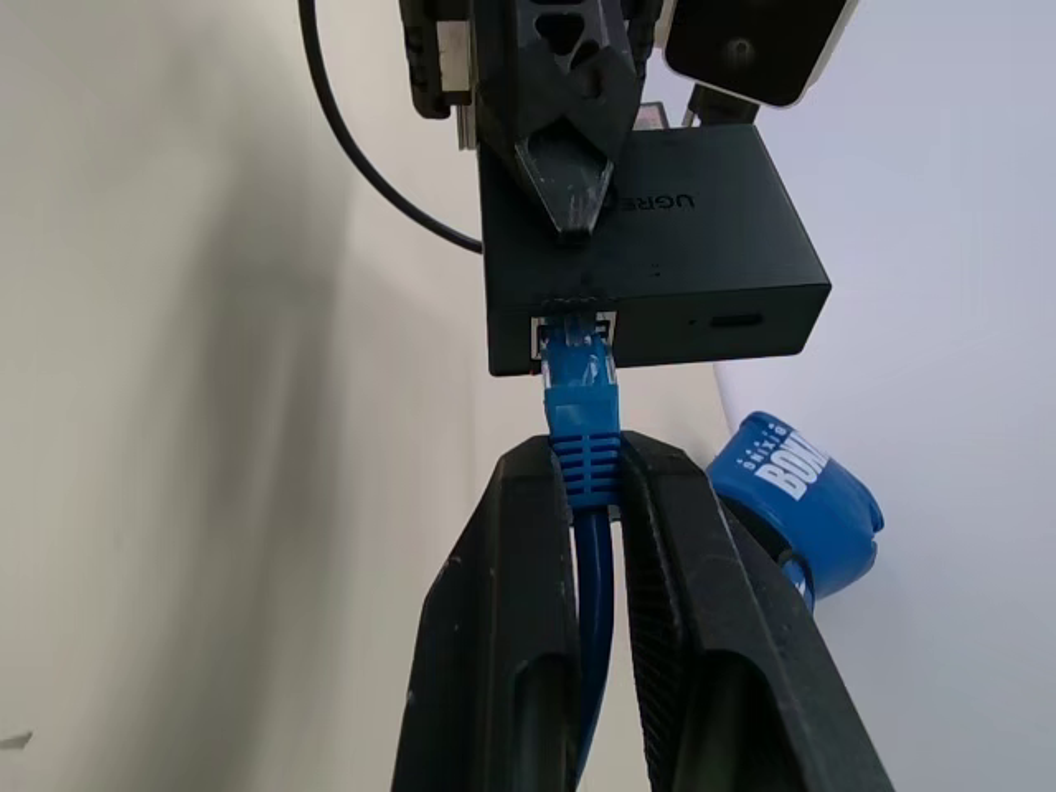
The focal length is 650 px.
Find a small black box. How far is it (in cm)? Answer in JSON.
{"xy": [702, 259], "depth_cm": 11.0}
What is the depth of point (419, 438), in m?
0.29
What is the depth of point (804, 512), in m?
0.51
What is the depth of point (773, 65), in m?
0.17
